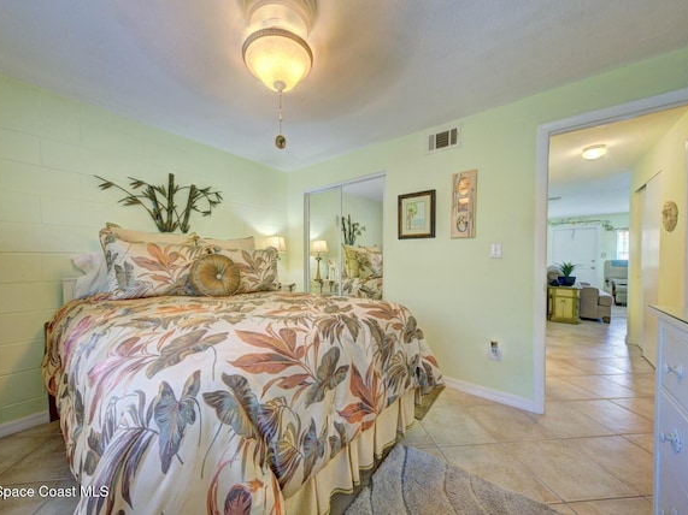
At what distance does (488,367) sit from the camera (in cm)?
220

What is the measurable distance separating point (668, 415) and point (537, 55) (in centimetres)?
181

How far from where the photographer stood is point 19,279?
161 cm

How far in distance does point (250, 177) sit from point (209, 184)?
524mm

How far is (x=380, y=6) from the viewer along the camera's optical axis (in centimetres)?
122

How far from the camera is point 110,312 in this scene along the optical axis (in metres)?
1.22

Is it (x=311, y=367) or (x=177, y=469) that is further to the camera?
(x=311, y=367)

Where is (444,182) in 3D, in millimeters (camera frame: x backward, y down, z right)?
(-2395, -665, 865)

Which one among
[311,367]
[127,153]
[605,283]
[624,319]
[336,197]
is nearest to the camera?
[311,367]

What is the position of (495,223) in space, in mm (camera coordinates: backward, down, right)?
(-2167, -272, 1182)

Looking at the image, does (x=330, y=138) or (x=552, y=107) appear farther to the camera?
(x=330, y=138)

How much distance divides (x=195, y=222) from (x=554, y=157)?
4107mm

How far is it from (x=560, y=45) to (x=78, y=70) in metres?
2.82

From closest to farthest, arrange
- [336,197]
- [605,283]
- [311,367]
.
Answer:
1. [311,367]
2. [336,197]
3. [605,283]

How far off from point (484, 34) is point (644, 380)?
315 cm

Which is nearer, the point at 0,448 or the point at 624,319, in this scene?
the point at 0,448

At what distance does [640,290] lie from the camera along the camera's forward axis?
331 cm

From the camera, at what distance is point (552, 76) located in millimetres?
1789

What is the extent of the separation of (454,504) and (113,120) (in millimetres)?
3282

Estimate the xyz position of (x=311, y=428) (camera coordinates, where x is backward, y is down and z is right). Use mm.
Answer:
(-882, 574, -115)

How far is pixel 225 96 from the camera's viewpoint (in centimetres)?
185

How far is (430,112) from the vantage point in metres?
2.19

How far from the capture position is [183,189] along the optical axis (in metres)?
2.45
